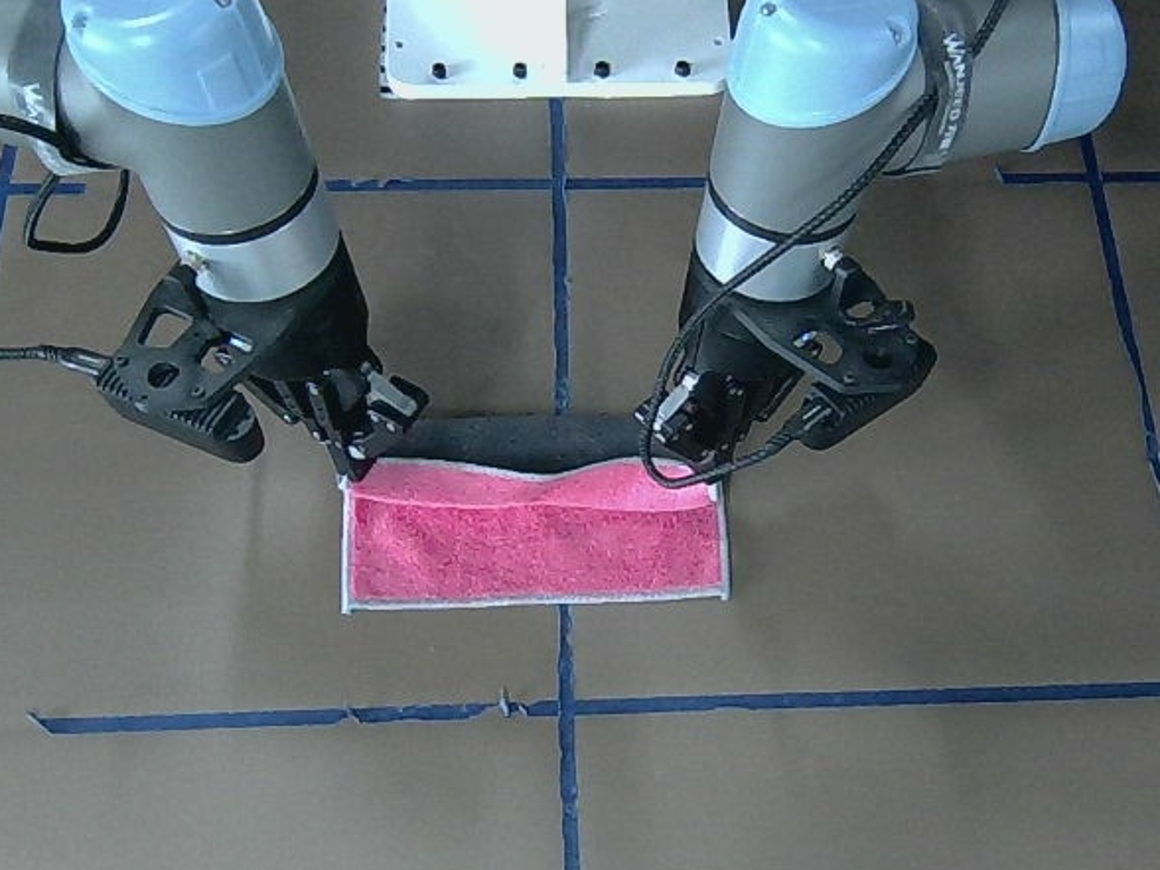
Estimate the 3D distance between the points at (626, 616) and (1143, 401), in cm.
39.3
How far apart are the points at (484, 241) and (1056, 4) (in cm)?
46.3
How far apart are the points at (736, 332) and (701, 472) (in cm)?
15.0
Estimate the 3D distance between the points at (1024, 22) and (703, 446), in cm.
28.5
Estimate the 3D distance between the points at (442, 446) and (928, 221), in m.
0.402
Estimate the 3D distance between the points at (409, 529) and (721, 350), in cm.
26.9
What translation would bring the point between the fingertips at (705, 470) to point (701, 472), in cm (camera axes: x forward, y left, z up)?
-2.0, 0.3, -0.2
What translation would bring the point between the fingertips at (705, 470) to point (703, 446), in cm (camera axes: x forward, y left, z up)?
-6.2, 0.3, 1.0
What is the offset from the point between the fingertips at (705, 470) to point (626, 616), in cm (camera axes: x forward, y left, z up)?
0.8, 4.9, -9.2
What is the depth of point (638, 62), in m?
1.025
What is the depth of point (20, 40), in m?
0.560
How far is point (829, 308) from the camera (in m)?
0.679
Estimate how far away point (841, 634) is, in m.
0.863
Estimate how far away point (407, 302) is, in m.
0.951
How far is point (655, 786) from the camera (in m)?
0.815
